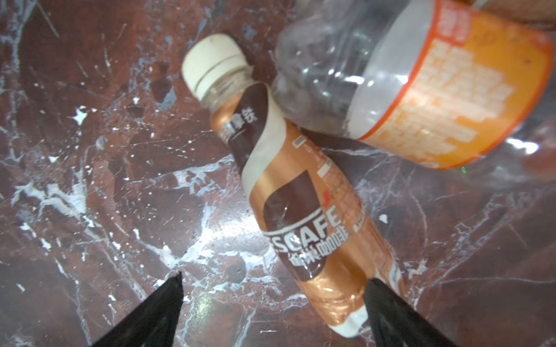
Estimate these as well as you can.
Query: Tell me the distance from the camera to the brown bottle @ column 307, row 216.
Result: Maybe 9.6 cm.
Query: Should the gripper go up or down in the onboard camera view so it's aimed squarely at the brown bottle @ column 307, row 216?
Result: Needs to go up.
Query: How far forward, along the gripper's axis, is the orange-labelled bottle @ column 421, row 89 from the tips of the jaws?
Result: Looks like 1.0 cm.
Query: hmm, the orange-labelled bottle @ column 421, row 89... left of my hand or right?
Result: It's right for the orange-labelled bottle @ column 421, row 89.
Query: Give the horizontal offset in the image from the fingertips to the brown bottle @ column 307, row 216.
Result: It's 1.7 cm to the right.
